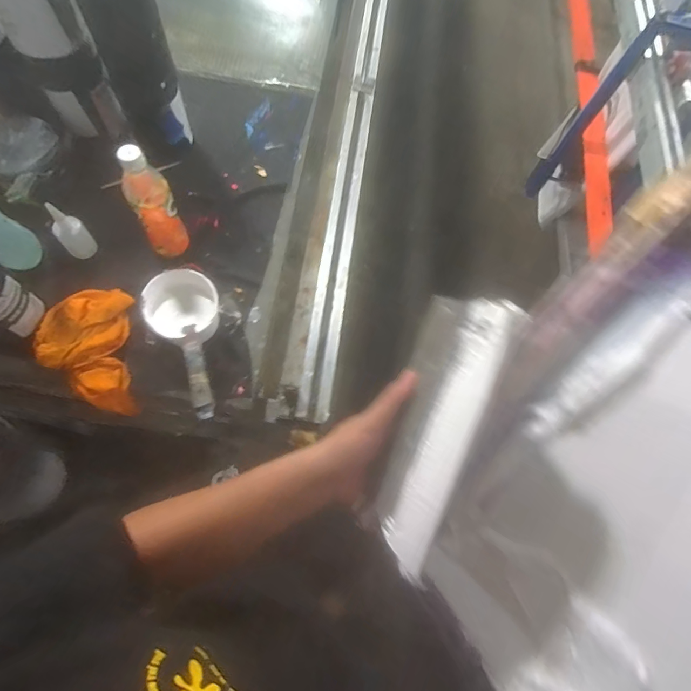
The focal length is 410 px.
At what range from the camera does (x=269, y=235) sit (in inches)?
31.13

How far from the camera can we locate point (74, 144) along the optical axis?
29.52 inches

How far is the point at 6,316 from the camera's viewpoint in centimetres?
59.5

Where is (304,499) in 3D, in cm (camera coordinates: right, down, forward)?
(-4.2, 15.6, 42.1)

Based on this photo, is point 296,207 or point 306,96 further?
point 306,96

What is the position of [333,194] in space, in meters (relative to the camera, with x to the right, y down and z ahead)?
(-0.022, -0.294, 0.802)

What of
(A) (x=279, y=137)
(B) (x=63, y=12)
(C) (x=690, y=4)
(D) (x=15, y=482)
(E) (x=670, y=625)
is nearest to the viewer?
(E) (x=670, y=625)

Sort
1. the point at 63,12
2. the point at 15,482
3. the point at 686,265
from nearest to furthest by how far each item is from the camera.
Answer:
the point at 686,265
the point at 63,12
the point at 15,482

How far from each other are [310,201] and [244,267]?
189 mm

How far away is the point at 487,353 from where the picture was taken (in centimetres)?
32.0

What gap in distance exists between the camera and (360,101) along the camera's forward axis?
0.895 metres

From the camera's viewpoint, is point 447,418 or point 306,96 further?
point 306,96

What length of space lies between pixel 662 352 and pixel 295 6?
117.3 cm

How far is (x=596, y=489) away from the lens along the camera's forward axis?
1.189ft

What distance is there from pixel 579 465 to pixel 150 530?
398mm

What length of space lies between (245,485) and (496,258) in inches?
69.31

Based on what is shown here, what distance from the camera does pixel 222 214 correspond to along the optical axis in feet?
2.623

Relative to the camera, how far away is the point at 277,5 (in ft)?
3.414

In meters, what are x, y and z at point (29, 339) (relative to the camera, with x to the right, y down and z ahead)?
(-0.497, -0.009, 0.653)

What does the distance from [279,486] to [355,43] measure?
3.407 ft

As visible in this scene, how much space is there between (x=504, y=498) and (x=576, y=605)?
9.8 centimetres

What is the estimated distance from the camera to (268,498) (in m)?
0.411

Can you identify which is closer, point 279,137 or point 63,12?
point 63,12
